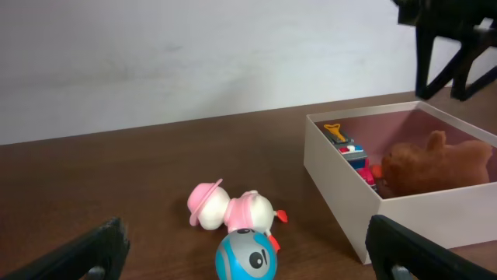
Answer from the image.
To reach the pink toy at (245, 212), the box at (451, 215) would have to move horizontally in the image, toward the left.
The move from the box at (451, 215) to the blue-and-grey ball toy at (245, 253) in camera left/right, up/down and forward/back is 201 millimeters to the left, 26 millimeters down and 25 millimeters back.
